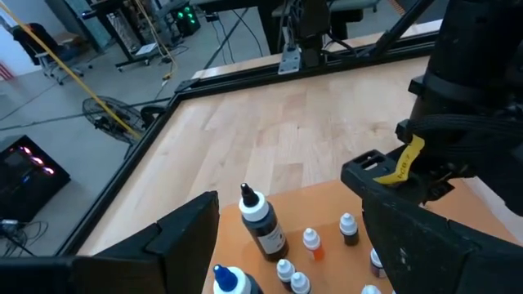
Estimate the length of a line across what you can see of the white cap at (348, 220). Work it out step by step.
True size ≈ 2.3 cm
Edge pixels: (348, 213), (348, 234)
Apparent size = 234 - 213 = 21 px
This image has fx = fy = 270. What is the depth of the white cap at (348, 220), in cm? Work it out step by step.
Distance = focal length · true size / apparent size = 270 · 2.3 / 21 = 29.6 cm
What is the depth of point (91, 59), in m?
5.162
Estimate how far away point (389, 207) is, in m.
0.085
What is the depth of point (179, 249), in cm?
6.8
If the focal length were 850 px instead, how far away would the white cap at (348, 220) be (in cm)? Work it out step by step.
Distance = focal length · true size / apparent size = 850 · 2.3 / 21 = 93.1 cm
